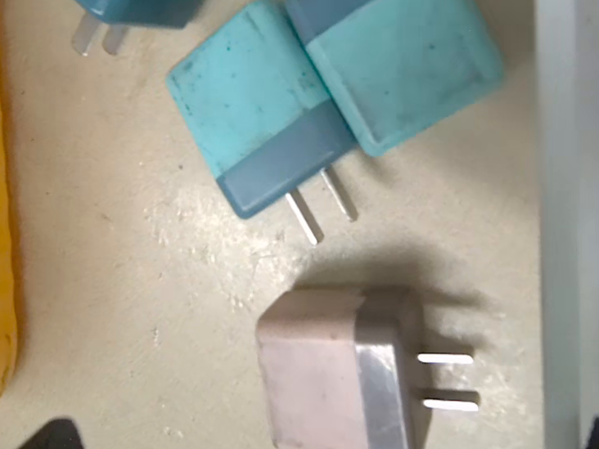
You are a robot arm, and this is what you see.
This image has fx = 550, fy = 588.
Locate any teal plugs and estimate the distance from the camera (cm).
(348, 67), 13.5 cm
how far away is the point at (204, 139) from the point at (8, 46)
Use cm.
10.5 cm.
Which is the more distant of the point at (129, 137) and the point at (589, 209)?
The point at (129, 137).
